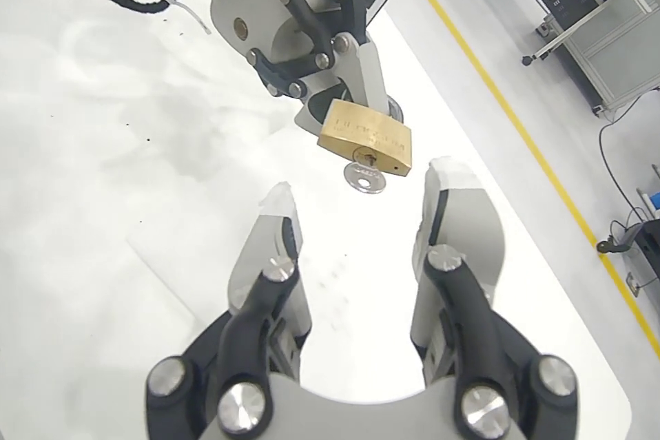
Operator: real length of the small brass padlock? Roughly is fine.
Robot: About 5 centimetres, I think.
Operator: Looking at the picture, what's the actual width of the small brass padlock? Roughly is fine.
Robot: Around 3 centimetres across.
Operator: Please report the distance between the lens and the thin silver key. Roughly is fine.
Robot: Somewhere near 17 centimetres.
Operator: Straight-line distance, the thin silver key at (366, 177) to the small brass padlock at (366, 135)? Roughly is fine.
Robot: Best guess: 2 centimetres.
